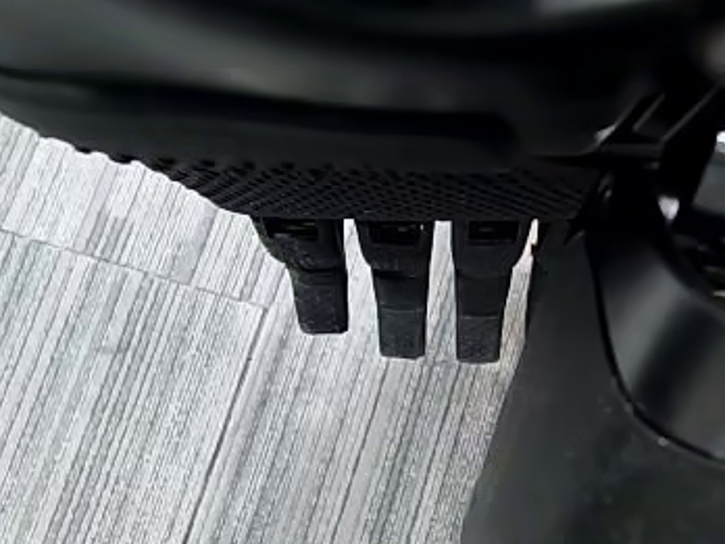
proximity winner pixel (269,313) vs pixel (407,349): pixel (407,349)
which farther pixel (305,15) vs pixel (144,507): pixel (144,507)
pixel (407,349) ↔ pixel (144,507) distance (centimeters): 43
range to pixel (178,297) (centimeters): 60
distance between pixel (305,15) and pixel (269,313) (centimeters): 54
